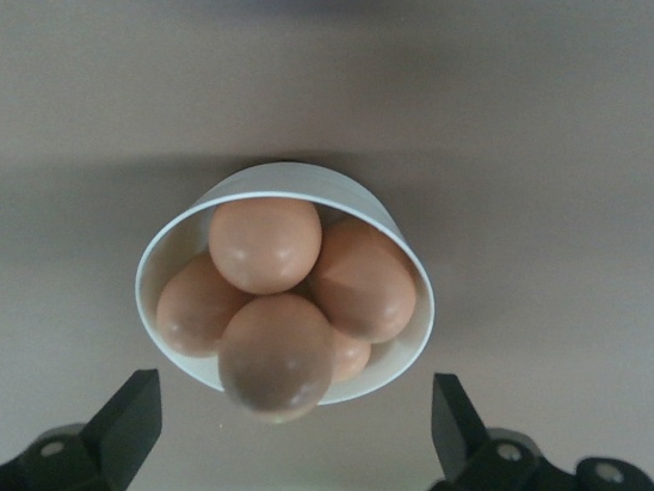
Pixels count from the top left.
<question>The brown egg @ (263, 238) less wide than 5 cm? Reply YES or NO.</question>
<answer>YES</answer>
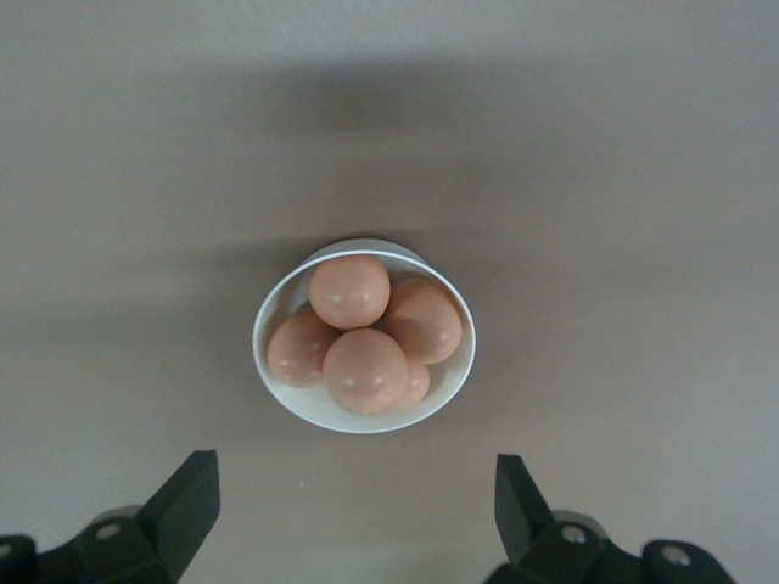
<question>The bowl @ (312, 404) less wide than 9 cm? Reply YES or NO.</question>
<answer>NO</answer>
